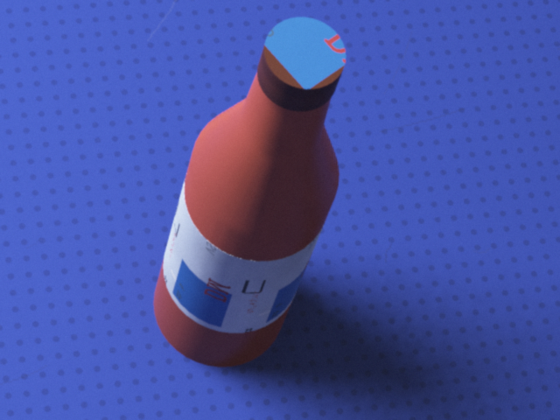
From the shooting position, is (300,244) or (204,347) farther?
(204,347)

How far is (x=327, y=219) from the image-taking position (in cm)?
101.3

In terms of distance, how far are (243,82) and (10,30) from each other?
0.114 meters

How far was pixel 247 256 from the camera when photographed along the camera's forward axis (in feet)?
2.841

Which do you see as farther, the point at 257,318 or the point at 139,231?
the point at 139,231

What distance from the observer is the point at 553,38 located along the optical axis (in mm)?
1077

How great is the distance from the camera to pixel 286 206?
0.838 meters

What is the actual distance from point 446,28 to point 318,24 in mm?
293

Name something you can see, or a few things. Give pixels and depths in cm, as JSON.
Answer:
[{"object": "bottle", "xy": [254, 203], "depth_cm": 83.7}]

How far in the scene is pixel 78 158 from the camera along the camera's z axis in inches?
39.58

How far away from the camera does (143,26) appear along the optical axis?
104.2cm

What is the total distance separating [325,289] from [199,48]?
0.137 metres

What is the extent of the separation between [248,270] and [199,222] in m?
0.030

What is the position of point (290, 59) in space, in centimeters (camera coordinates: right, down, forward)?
(0.4, -5.4, 77.7)

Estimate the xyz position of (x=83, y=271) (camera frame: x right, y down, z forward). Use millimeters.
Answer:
(-89, 28, 981)

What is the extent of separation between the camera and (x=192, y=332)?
0.946 m

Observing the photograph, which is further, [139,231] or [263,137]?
[139,231]

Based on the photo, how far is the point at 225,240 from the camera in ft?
2.820
